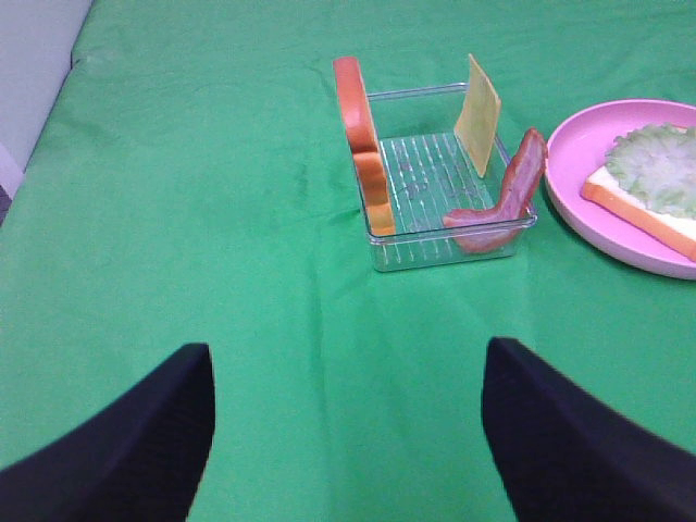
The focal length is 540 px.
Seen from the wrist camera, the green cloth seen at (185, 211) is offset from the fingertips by 14.4 cm to the left.
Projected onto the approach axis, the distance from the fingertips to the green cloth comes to 37.8 cm.
